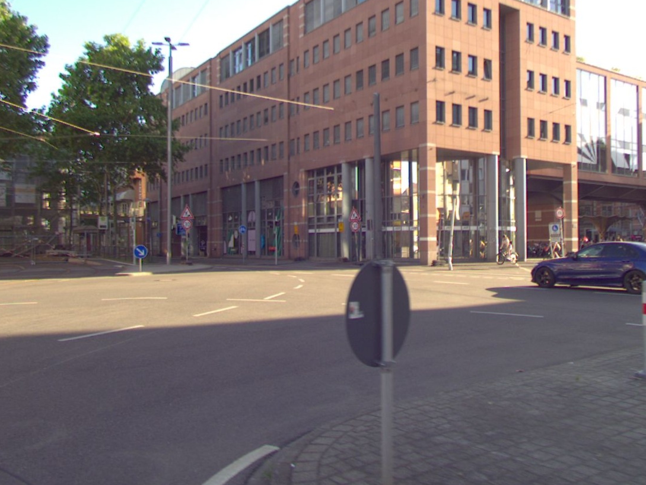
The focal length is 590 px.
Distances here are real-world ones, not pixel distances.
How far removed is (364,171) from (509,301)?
21.2 metres

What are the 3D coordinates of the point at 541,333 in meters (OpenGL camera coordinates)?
(4.59, -1.86, -12.24)

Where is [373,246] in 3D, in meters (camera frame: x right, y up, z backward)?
(3.35, -0.21, -38.83)

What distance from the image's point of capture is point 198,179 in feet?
211

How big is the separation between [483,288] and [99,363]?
18.6m

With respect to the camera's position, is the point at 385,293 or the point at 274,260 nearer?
the point at 385,293

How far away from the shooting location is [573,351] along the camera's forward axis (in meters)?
10.4

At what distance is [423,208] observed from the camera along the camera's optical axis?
3424 cm

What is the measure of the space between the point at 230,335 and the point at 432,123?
24527mm

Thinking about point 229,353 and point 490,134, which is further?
point 490,134

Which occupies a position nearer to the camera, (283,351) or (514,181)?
(283,351)

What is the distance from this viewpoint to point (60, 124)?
153 feet

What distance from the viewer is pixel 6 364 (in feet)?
34.9

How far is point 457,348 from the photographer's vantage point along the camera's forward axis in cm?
1097

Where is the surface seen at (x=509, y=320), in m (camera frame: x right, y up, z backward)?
(4.58, -1.87, -14.35)

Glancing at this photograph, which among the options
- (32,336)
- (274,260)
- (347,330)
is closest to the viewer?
(347,330)

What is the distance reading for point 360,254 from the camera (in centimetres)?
4166

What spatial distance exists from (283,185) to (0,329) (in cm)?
3261

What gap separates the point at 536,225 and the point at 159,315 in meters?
45.1

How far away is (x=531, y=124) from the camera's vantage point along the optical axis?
39381mm

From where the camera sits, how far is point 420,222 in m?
34.5

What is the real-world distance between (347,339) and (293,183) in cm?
3593

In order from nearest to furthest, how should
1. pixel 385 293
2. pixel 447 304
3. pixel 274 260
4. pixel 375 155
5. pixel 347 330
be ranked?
1. pixel 347 330
2. pixel 447 304
3. pixel 385 293
4. pixel 375 155
5. pixel 274 260
